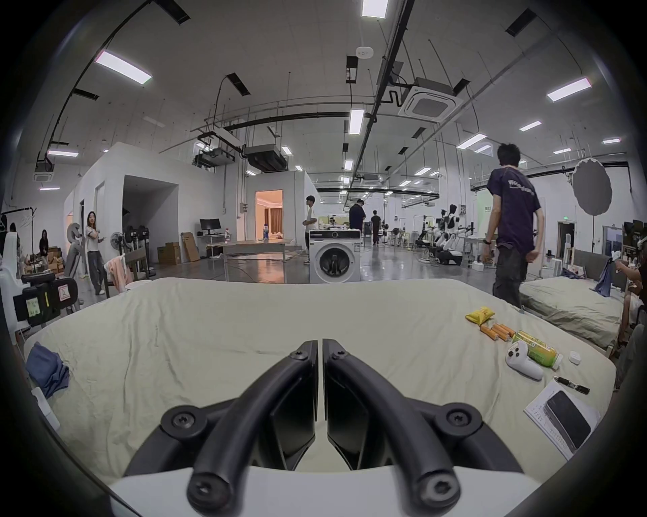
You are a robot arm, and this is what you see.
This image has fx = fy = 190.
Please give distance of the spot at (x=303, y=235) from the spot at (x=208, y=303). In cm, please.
Roughly 640.3 centimetres.
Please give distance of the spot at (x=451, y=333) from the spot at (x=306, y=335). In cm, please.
Roughly 43.3 centimetres.
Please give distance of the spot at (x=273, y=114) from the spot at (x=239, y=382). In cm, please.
Roughly 749.5 centimetres.
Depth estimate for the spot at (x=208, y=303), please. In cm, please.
Roughly 69.8 centimetres.
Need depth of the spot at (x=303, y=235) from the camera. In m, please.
Roughly 7.003 metres.
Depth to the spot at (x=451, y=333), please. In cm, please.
Roughly 46.4 centimetres.
